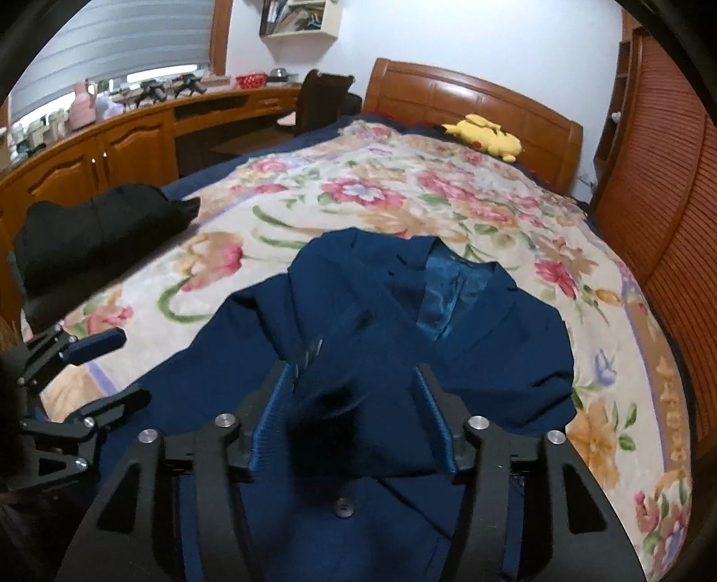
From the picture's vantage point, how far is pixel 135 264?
0.370m

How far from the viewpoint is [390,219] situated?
574 mm

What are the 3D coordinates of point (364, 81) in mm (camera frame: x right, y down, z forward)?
(98, -1492, 1479)

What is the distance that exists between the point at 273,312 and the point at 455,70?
187.5 cm

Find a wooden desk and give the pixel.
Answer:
(112,143)

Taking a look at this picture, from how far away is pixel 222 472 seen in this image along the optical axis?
5.3cm

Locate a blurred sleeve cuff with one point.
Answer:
(322, 390)

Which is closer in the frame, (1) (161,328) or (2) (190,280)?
(1) (161,328)

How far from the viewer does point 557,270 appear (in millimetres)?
530

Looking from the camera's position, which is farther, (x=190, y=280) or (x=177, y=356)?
(x=190, y=280)

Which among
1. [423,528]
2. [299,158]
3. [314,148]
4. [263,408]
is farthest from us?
[314,148]

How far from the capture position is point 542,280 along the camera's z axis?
490 mm

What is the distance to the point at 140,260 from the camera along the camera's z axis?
0.379 metres

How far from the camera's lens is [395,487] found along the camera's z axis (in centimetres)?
18.7

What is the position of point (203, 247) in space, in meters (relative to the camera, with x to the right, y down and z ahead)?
(-0.255, -0.085, 0.424)

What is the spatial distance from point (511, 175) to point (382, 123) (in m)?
0.795

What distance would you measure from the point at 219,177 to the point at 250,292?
52.8cm

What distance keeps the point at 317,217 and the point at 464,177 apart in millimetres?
794

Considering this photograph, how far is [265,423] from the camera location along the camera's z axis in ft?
0.249
